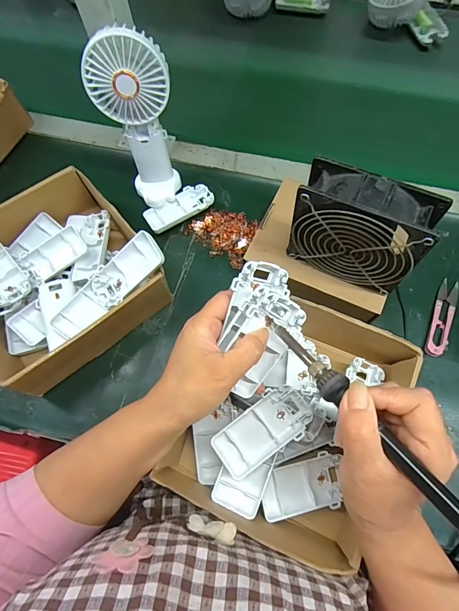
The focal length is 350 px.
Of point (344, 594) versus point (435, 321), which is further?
point (435, 321)

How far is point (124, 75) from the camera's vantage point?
0.36 meters

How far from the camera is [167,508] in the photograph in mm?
366

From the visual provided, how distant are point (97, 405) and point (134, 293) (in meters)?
0.15

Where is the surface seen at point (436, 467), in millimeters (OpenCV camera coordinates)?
(129, 101, 218)

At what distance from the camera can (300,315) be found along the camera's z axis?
0.29m

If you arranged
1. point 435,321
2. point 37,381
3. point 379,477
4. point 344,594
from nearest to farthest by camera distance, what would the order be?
point 379,477 → point 344,594 → point 37,381 → point 435,321

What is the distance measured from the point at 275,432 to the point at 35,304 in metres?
0.31

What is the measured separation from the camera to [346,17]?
24.73 inches

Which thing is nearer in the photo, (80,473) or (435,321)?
(80,473)

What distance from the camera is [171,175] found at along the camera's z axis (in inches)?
18.87

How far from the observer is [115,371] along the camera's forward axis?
41.8cm

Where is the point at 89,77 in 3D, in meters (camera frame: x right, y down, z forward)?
(-0.146, -0.239, 0.367)

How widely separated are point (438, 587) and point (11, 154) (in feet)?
2.29

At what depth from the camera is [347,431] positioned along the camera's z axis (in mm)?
226

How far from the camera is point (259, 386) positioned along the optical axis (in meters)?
0.31

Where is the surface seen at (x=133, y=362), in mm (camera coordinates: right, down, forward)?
(-116, 69, 423)

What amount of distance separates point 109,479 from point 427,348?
360 millimetres

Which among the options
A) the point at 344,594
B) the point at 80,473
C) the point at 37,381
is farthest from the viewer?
the point at 37,381

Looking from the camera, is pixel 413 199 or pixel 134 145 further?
pixel 134 145

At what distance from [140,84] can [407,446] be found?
41.2cm

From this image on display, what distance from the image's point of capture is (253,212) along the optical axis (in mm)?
481

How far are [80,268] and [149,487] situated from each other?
0.29m
